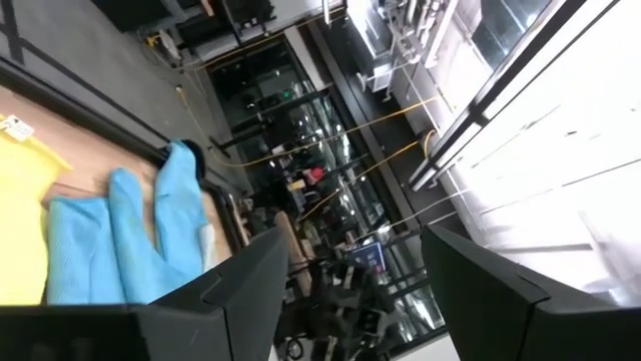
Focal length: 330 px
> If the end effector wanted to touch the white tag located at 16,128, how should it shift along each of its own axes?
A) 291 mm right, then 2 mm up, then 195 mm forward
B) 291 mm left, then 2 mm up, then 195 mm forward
B)
